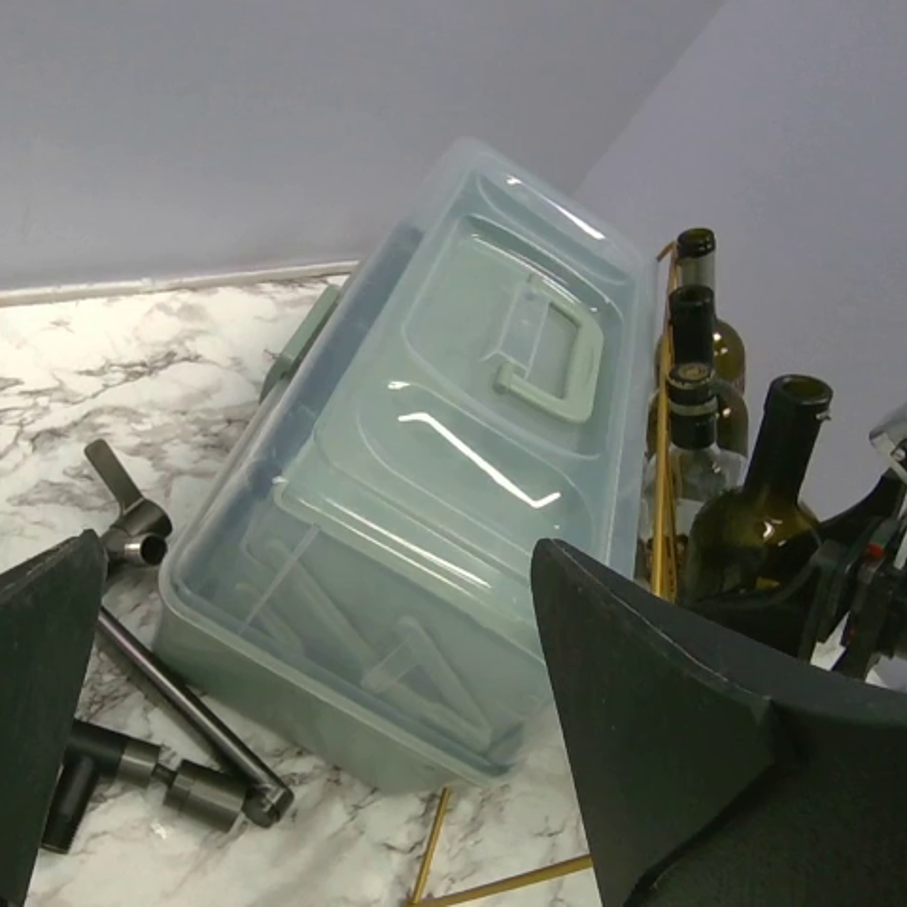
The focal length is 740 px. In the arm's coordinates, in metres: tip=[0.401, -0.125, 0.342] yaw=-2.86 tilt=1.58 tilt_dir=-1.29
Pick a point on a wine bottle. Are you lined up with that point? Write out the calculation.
Wine bottle: at (752, 539)
Where the gripper would land if lowered straight down: (92, 874)
Offset right in the image ≈ 0.306 m
Offset up in the image ≈ 0.155 m
Image right, in the arm's axes = (cos(yaw), sin(yaw)) = (cos(-2.86), sin(-2.86)) = (-0.961, -0.278)
Image up, in the arm's axes = (-sin(yaw), cos(yaw)) = (0.278, -0.961)
Move = offset right * image right + offset up * image up = 0.306 * (-0.961, -0.278) + 0.155 * (0.278, -0.961) = (-0.251, -0.234) m
New position = tip + move = (0.401, -0.125) + (-0.251, -0.234) = (0.150, -0.359) m
Length of the move = sqrt((-0.251)^2 + (-0.234)^2) = 0.343 m
Lined up (within 0.02 m)? 0.343 >= 0.02, so no
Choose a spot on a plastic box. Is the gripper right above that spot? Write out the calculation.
Plastic box: at (460, 420)
Where the gripper would land if lowered straight down: (92, 874)
Offset right in the image ≈ 0.112 m
Offset up in the image ≈ 0.171 m
Image right, in the arm's axes = (cos(yaw), sin(yaw)) = (cos(-2.86), sin(-2.86)) = (-0.961, -0.278)
Image up, in the arm's axes = (-sin(yaw), cos(yaw)) = (0.278, -0.961)
Move = offset right * image right + offset up * image up = 0.112 * (-0.961, -0.278) + 0.171 * (0.278, -0.961) = (-0.060, -0.195) m
New position = tip + move = (0.401, -0.125) + (-0.060, -0.195) = (0.341, -0.320) m
Length of the move = sqrt((-0.060)^2 + (-0.195)^2) = 0.204 m
Lined up (within 0.02 m)? 0.204 >= 0.02, so no
